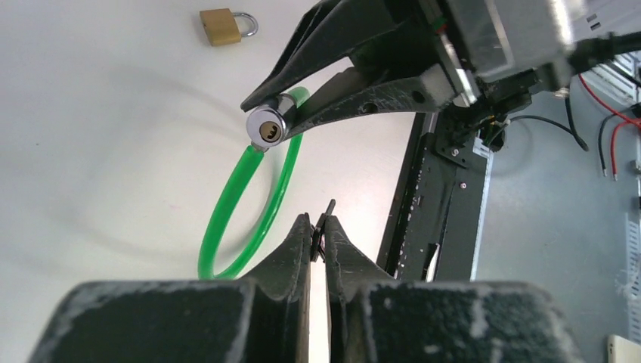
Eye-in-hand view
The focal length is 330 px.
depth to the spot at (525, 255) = 51.6 cm
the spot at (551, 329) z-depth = 3.3 cm
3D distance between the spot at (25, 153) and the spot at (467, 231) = 55.5 cm
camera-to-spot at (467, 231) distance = 48.7 cm
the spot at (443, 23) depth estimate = 13.5 cm
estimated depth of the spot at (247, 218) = 38.8 cm
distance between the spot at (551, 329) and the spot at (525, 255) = 58.0 cm
